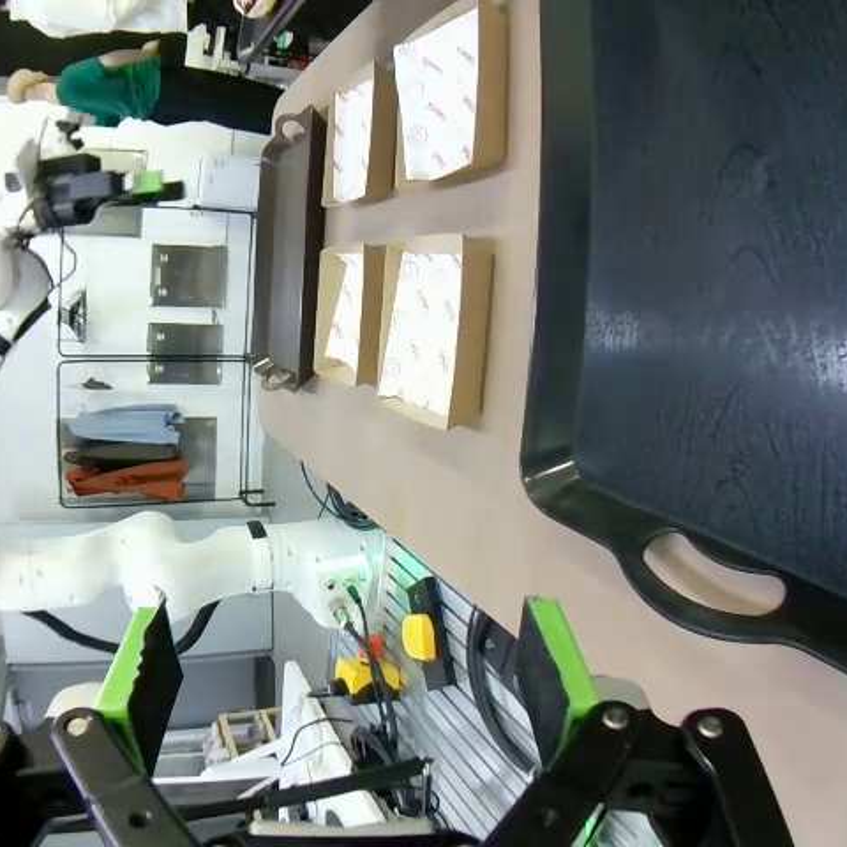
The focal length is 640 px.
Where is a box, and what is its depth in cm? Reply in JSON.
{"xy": [438, 304], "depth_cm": 48.1}
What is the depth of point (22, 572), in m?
0.841
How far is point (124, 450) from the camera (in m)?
4.045
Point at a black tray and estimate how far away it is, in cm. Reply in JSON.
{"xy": [284, 251], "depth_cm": 94.7}
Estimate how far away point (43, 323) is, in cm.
376.0
